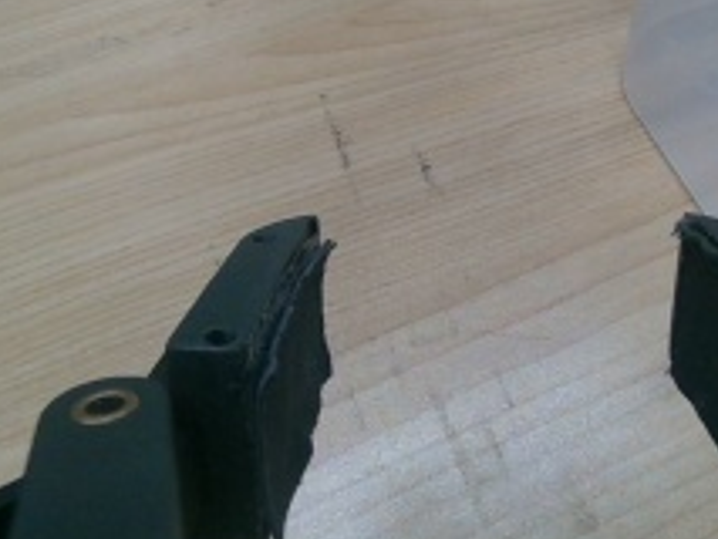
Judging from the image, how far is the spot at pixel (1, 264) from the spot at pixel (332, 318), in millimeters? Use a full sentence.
The distance separating the spot at pixel (1, 264) and the spot at pixel (332, 318) is roughly 98 mm.
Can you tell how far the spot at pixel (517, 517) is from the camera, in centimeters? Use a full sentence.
The z-distance from the camera to the spot at pixel (517, 517) is 16.7 cm.
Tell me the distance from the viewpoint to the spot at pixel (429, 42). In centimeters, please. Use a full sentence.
The distance from the camera to the spot at pixel (429, 42) is 23.1 cm.
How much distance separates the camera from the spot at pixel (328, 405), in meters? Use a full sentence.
From where the picture was taken, the spot at pixel (328, 405) is about 0.186 m away.
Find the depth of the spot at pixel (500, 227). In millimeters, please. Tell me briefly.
The depth of the spot at pixel (500, 227) is 200 mm.
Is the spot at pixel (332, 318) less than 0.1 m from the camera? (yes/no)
no
